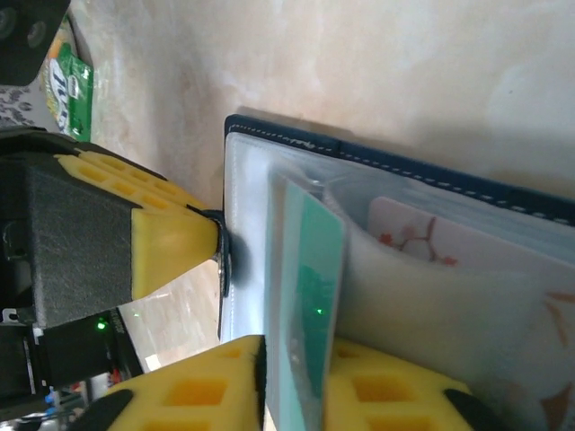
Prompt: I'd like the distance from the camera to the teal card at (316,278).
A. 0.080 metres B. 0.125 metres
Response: A

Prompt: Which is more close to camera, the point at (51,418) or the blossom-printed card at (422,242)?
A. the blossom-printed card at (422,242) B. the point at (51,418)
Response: A

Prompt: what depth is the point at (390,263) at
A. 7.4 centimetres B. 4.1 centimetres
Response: A

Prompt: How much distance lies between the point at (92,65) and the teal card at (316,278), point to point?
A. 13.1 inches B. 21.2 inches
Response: A

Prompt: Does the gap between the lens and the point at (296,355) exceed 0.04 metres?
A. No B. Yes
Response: B

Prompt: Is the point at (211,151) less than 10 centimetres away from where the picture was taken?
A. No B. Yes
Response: A

